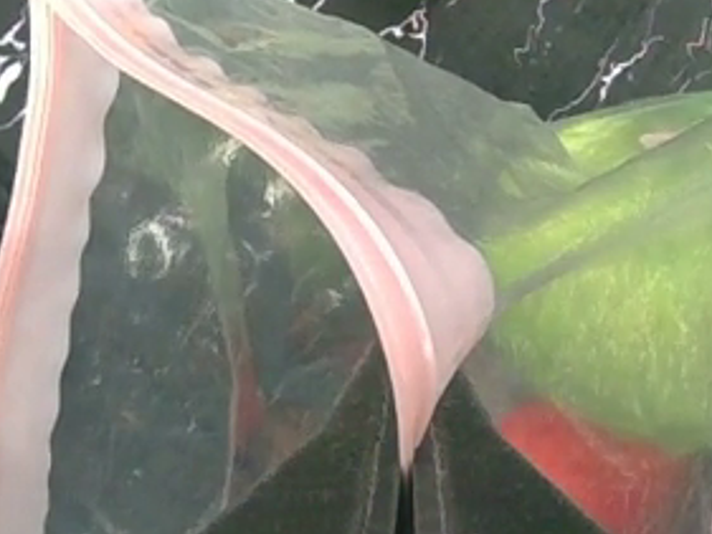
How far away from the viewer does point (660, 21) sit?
0.428 meters

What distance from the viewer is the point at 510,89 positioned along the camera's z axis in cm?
45.3

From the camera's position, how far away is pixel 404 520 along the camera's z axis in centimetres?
9.2

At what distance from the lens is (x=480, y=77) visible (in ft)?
1.506
